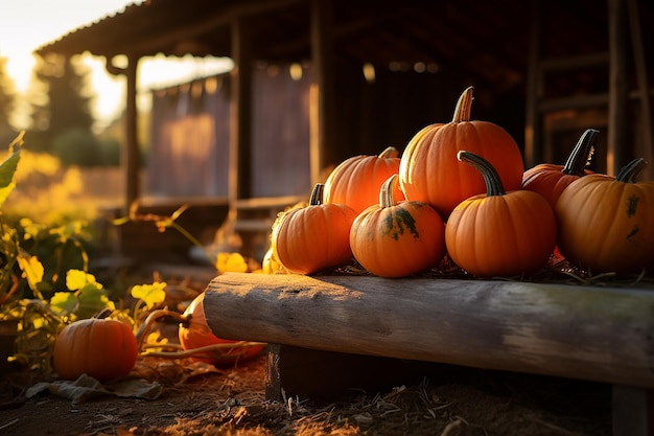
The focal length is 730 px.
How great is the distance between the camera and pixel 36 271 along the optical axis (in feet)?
13.0

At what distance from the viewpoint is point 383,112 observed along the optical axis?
10.2 meters

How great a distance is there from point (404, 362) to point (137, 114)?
7966mm

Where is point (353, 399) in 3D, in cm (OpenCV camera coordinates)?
(11, 73, 296)

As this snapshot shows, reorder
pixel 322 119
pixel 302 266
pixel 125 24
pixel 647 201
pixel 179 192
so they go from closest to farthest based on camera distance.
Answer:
pixel 647 201, pixel 302 266, pixel 322 119, pixel 125 24, pixel 179 192

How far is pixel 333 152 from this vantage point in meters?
7.13

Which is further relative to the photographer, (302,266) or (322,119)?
(322,119)

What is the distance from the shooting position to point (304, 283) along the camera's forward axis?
9.52 feet

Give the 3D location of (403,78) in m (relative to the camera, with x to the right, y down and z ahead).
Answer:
(1.09, -1.98, 10.45)

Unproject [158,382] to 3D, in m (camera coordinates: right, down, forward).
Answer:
(-0.82, 0.80, 3.57)

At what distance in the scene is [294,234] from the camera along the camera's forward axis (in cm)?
301

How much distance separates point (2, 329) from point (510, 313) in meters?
2.78

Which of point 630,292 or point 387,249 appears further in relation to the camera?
point 387,249

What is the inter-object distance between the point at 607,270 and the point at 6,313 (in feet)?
9.97

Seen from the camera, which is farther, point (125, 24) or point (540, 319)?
point (125, 24)

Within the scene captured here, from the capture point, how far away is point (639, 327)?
196cm

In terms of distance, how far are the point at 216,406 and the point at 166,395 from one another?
416 millimetres

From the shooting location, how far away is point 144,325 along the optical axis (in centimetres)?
372

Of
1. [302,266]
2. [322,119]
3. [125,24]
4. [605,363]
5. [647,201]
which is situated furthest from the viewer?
[125,24]

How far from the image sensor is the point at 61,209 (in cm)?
1305

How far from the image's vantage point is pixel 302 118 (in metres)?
10.6

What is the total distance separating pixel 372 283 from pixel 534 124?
5.18 meters

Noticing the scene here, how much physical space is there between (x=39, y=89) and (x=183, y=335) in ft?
145
